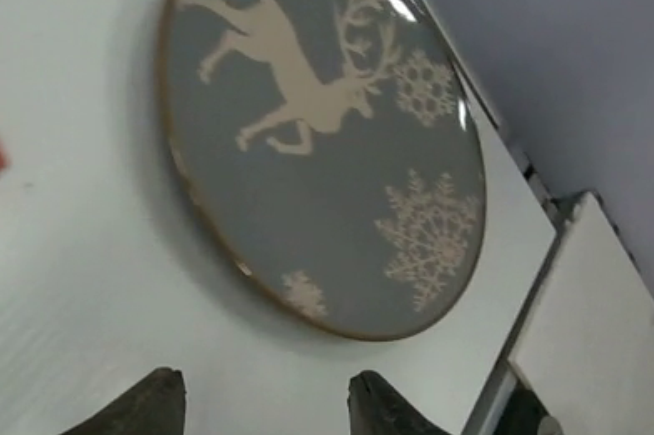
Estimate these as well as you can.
Prompt: side-to-side offset of the plate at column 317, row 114 from fingertips
In inches, please.
Response: 0.8 right

Prompt: find the forward offset of the plate from the fingertips along the gripper's pointing direction
In inches, please. Number only.
Response: 7.5

